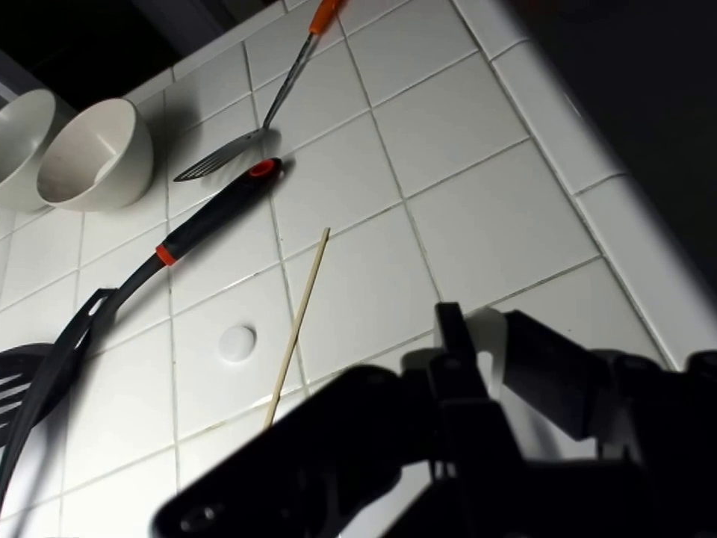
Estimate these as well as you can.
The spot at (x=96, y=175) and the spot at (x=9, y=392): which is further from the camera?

The spot at (x=96, y=175), it's more distant.

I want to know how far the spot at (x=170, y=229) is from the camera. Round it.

Close to 0.54 m.

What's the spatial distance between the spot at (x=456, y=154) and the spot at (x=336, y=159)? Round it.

approx 0.11 m

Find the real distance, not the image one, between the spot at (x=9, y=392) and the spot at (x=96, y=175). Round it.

Roughly 0.24 m.

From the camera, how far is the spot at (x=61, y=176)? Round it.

The spot at (x=61, y=176) sits about 0.59 m away.

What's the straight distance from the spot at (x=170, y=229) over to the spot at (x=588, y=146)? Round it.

They're about 0.38 m apart.

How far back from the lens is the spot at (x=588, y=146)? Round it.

I'd estimate 0.37 m.

